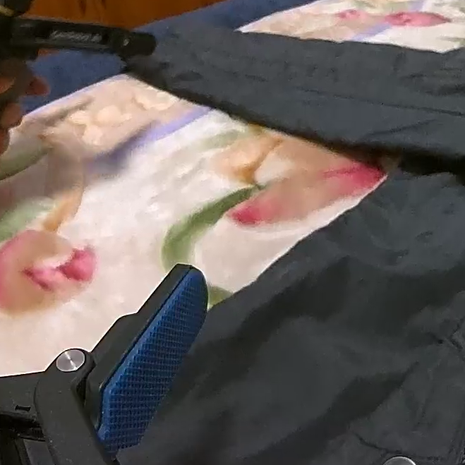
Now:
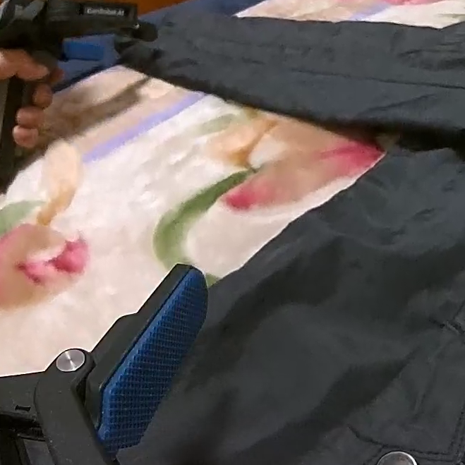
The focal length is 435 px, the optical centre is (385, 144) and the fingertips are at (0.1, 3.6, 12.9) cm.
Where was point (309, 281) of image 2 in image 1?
[317, 297]
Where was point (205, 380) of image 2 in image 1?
[217, 388]
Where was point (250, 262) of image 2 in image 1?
[261, 278]
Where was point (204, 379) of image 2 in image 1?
[215, 388]
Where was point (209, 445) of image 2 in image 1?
[218, 451]
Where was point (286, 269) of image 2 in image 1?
[296, 287]
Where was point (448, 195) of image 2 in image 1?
[448, 218]
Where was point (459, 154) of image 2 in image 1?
[459, 178]
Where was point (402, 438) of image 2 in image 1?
[403, 444]
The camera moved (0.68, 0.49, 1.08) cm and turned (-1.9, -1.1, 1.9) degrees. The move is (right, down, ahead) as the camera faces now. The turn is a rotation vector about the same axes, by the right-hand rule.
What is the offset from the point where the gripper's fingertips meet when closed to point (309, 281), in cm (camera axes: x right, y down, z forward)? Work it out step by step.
Match in image 1: (317, 297)
Lens distortion: small
Without the rotation = (317, 297) rotated by (1.9, 1.1, -1.9) degrees = (331, 283)
Parallax in x = 331 - 309 = 22 px
Pixels from centre = 331 - 385 = -54 px
Depth = (focal length × move right - pixels from centre × move ahead) / parallax = (435 × 0.68 - (-54) × 1.08) / 22 = (295.8 - (-58.32)) / 22 = 354.12 / 22 = 16.1 cm
Right of the camera ≈ -3.0 cm
Down from the camera ≈ 5.3 cm
From the fingertips = (right, down, depth) - fingertips = (-3.0, 5.3, 16.1) - (0.1, 3.6, 12.9) = (-3.1, 1.7, 3.2) cm
Would the fingertips close on that exact spot? no
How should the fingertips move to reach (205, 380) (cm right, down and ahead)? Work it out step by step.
Match in image 1: (217, 388)
Lens distortion: too large to triangulate
Depth ≈ 13.0 cm
Right of the camera ≈ -6.5 cm
Down from the camera ≈ 8.5 cm
From the fingertips = (right, down, depth) - fingertips = (-6.5, 8.5, 13.0) - (0.1, 3.6, 12.9) = (-6.6, 4.9, 0.1) cm
Would the fingertips close on that exact spot? no
